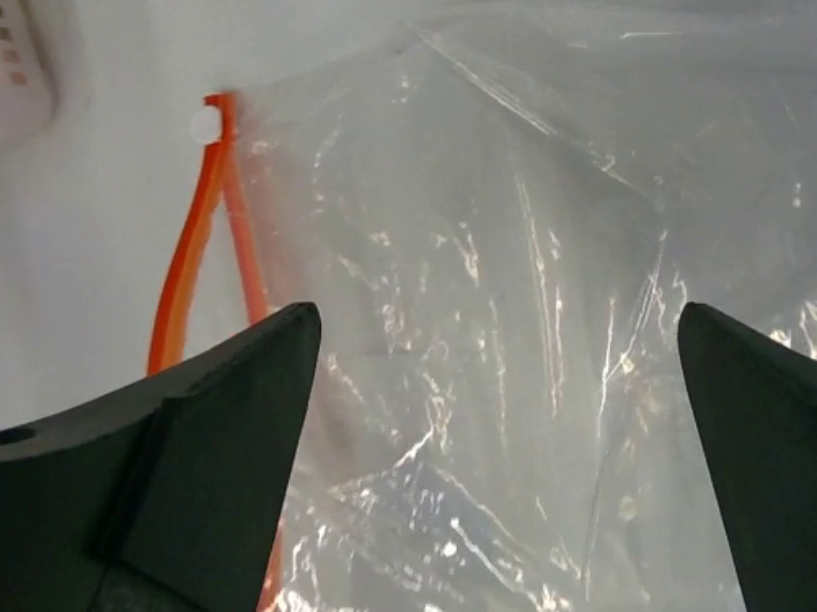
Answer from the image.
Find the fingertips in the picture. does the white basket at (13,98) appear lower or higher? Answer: higher
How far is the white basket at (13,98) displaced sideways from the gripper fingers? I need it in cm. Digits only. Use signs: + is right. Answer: -21.8
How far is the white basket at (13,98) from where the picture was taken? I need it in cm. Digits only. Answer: 28.3
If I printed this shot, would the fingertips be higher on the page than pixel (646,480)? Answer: yes
